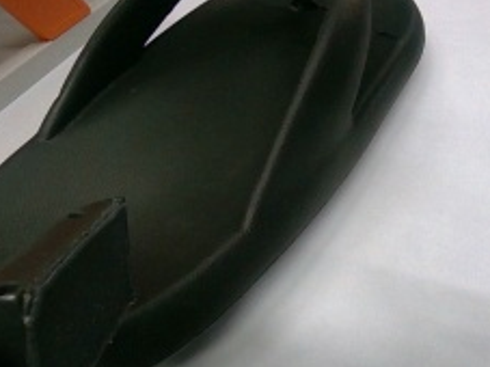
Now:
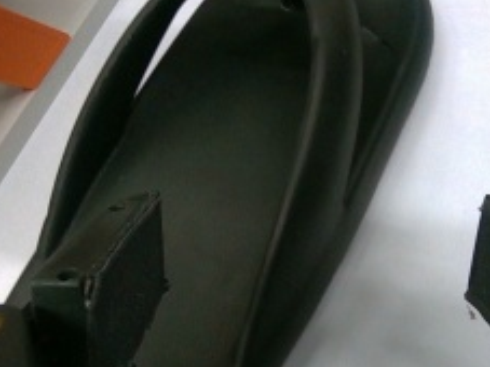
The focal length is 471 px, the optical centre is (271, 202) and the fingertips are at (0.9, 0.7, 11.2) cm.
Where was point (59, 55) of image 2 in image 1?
[79, 21]
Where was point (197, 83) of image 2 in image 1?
[208, 42]
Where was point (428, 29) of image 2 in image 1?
[421, 30]
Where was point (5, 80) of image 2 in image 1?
[27, 21]
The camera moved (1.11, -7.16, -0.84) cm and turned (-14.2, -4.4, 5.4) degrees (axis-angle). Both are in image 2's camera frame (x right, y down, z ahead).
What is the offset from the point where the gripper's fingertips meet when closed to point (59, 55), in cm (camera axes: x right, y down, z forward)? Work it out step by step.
In image 1: (79, 21)
Lens distortion: small
With the camera's turn undone = (79, 21) rotated by (14.2, 4.4, -5.4) degrees = (74, -101)
Disparity in y = -101 − 55 = -156 px
Pixels from centre = -101 − 202 = -303 px
Depth = (focal length × move down − pixels from centre × move ahead) ÷ disparity = (471 × (-7.16) − (-303) × (-0.84)) ÷ (-156) = (-3372.36 − 254.52) ÷ (-156) = -3626.88 ÷ (-156) = 23.2 cm
Right of the camera = (x − centre x) × depth ÷ focal length = (59 − 271) × 23.2 ÷ 471 = -10.4 cm
Down from the camera = (y − centre y) × depth ÷ focal length = (55 − 202) × 23.2 ÷ 471 = -7.2 cm
From the fingertips = (right, down, depth) − fingertips = (-10.4, -7.2, 23.2) − (0.9, 0.7, 11.2) = (-11.3, -7.9, 12.0) cm
Is that point where the fingertips would close? no
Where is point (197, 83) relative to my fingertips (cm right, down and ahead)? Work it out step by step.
In image 1: (208, 42)
Lens distortion: small
With the camera's turn undone = (208, 42) rotated by (14.2, 4.4, -5.4) degrees = (217, -95)
Disparity in y = -95 − 83 = -178 px
Pixels from centre = -95 − 202 = -297 px
Depth = (focal length × move down − pixels from centre × move ahead) ÷ disparity = (471 × (-7.16) − (-297) × (-0.84)) ÷ (-178) = (-3372.36 − 249.48) ÷ (-178) = -3621.84 ÷ (-178) = 20.3 cm
Right of the camera = (x − centre x) × depth ÷ focal length = (197 − 271) × 20.3 ÷ 471 = -3.2 cm
Down from the camera = (y − centre y) × depth ÷ focal length = (83 − 202) × 20.3 ÷ 471 = -5.1 cm
From the fingertips = (right, down, depth) − fingertips = (-3.2, -5.1, 20.3) − (0.9, 0.7, 11.2) = (-4.1, -5.8, 9.1) cm
Is that point where the fingertips would close? no
